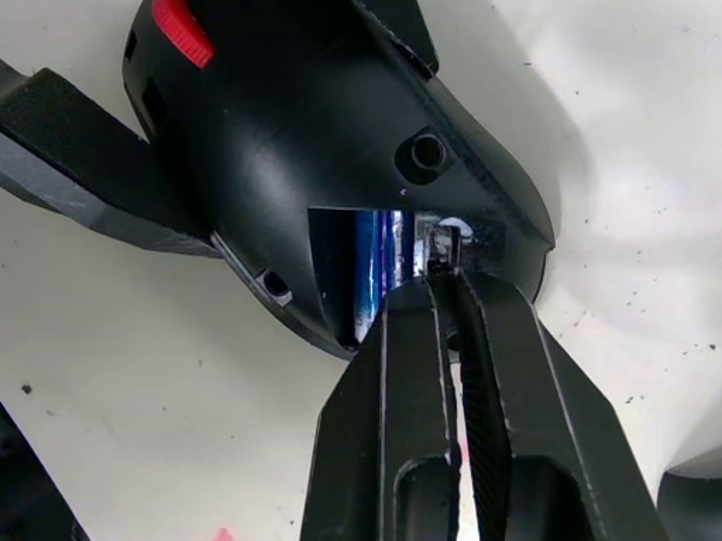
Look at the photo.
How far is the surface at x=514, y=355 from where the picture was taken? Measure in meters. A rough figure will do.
0.07 meters

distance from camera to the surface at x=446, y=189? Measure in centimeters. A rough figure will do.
10 centimeters

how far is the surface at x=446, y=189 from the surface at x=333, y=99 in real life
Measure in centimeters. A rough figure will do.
3 centimeters

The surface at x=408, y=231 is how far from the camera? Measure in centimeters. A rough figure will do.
11 centimeters

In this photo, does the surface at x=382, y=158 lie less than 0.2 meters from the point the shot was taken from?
yep

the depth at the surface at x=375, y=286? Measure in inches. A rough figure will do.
5 inches

